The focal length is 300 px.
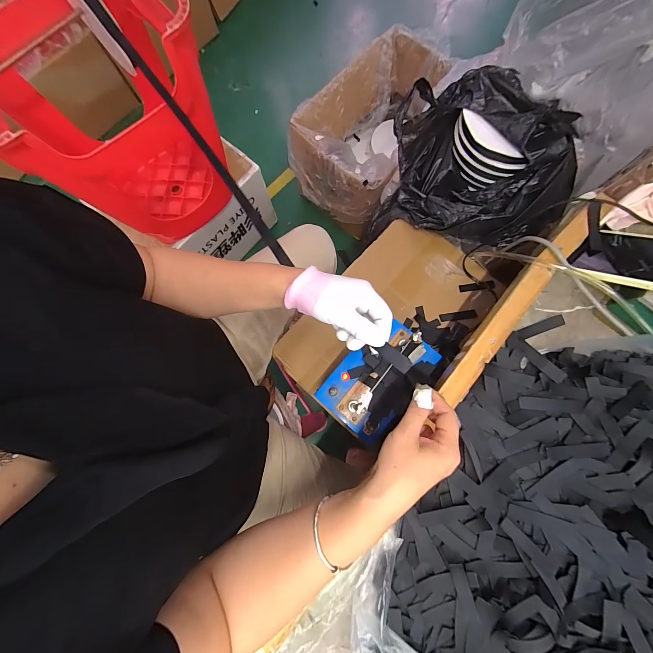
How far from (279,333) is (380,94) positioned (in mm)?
944

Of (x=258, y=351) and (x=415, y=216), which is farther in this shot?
(x=415, y=216)

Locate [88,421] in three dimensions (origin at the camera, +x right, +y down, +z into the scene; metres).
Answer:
(-0.145, 0.058, 0.185)

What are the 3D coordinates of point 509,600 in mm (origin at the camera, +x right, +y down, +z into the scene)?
(201, 301, 334)

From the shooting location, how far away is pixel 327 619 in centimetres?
35.7

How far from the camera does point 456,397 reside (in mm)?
379

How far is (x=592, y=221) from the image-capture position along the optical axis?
416 millimetres

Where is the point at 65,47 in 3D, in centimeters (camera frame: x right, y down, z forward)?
(-88.8, -95.1, 103.5)

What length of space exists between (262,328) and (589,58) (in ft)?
2.01

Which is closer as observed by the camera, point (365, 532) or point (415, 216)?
point (365, 532)

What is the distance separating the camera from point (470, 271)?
0.63 m

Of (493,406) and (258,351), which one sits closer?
(493,406)

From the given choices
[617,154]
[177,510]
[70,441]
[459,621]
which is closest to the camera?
[70,441]

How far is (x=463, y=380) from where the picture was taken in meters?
0.38

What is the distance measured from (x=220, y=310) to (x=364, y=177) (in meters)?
0.67

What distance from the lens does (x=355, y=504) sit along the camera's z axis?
0.28 meters

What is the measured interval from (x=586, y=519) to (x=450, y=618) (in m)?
0.19

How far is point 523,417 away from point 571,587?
18.2 centimetres

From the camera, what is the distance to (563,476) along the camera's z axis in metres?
0.36

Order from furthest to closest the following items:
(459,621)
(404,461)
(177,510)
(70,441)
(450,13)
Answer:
(450,13), (459,621), (404,461), (177,510), (70,441)

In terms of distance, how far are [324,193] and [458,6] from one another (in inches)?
50.99

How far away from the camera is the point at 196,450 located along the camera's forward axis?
24.0 centimetres

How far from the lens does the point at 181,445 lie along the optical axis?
232mm
